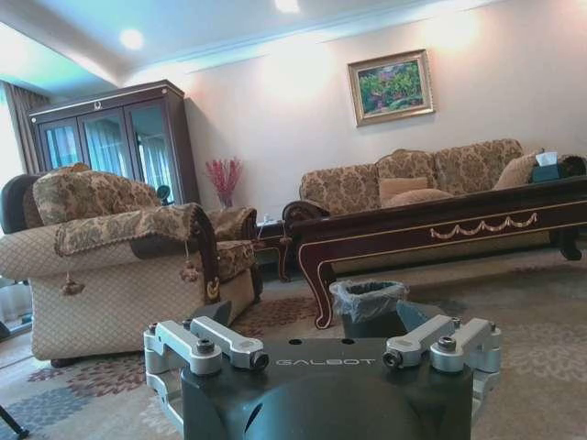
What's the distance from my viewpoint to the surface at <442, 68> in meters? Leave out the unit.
3.67

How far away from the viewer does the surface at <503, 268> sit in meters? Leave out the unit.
2.34

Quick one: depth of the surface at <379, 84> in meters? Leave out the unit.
3.75

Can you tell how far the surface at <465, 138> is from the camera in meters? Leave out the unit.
3.66

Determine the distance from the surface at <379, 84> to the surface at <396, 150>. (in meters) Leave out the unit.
0.72

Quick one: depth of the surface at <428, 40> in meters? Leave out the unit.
3.68

